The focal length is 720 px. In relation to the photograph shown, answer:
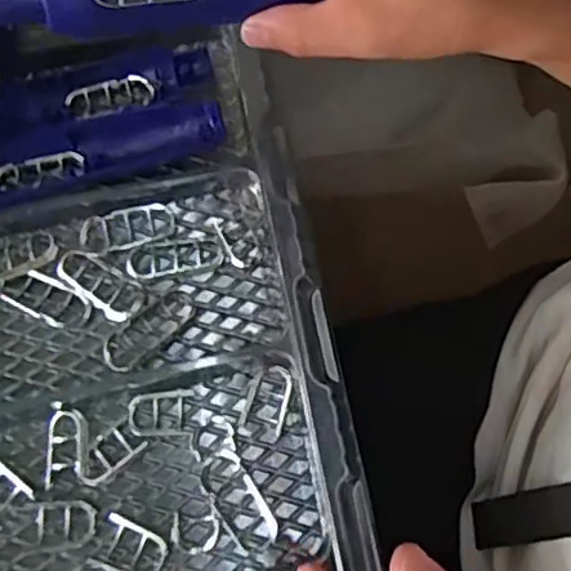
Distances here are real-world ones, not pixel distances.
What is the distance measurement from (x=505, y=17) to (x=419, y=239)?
0.638 metres

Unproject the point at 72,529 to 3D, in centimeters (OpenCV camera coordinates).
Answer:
(-10.0, 11.4, 38.3)

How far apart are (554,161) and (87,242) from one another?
0.652 metres

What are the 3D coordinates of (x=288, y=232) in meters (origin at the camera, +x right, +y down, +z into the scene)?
(0.002, -0.030, 0.393)

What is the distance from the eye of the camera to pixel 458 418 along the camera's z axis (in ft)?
1.575

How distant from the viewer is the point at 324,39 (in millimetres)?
311

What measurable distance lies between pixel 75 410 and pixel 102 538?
6.1cm

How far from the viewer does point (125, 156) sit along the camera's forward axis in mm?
423

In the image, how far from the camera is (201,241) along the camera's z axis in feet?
1.362

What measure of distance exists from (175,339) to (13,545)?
0.392 ft

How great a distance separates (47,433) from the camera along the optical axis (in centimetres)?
39.2

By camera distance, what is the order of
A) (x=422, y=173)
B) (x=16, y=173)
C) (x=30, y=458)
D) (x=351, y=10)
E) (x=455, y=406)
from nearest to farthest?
(x=351, y=10)
(x=30, y=458)
(x=16, y=173)
(x=455, y=406)
(x=422, y=173)

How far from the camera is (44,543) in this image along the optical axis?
380mm

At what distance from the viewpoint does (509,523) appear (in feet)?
1.354

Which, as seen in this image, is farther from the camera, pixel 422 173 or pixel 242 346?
pixel 422 173

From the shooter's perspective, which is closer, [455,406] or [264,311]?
[264,311]

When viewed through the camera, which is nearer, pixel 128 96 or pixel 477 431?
pixel 128 96

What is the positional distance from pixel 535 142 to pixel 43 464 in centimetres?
70.1

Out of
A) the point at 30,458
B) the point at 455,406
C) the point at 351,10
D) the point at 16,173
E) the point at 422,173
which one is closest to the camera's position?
the point at 351,10

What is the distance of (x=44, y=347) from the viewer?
411 millimetres

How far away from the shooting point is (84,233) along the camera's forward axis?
42.3 cm

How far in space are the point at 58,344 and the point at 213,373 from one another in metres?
0.086

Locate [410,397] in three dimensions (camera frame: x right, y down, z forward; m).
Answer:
(0.082, 0.070, 0.470)
